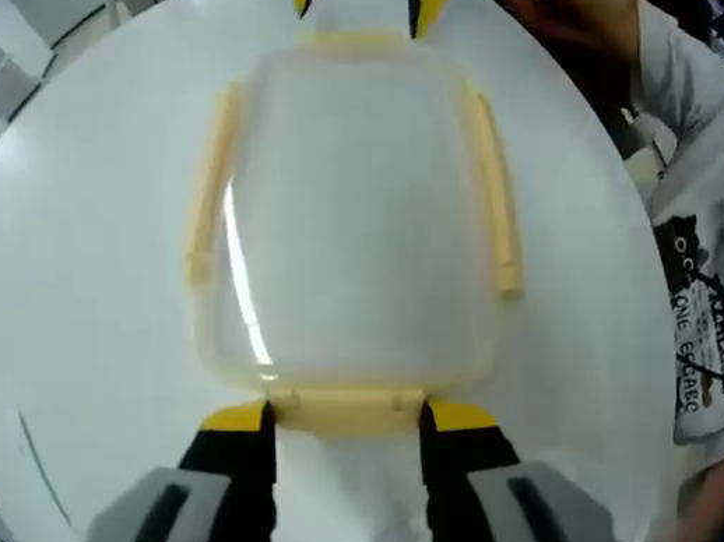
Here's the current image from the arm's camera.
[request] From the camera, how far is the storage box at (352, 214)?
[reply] about 13.3 centimetres
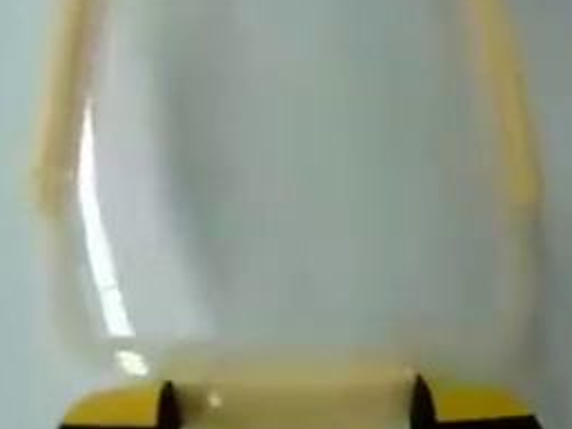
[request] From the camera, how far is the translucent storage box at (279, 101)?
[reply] about 19.1 centimetres
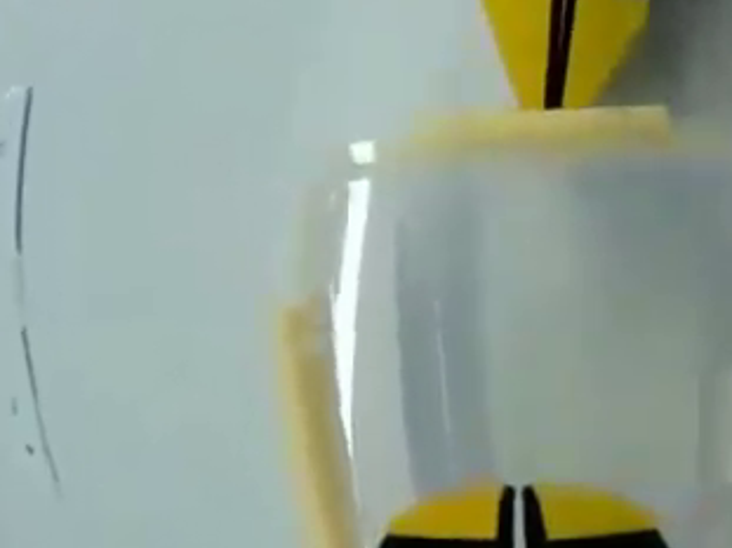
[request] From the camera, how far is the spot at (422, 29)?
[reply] about 19.6 centimetres
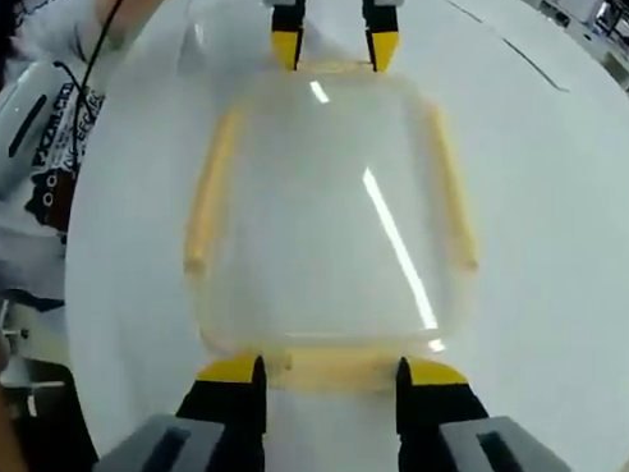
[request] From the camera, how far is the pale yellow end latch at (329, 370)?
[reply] about 11.6 centimetres
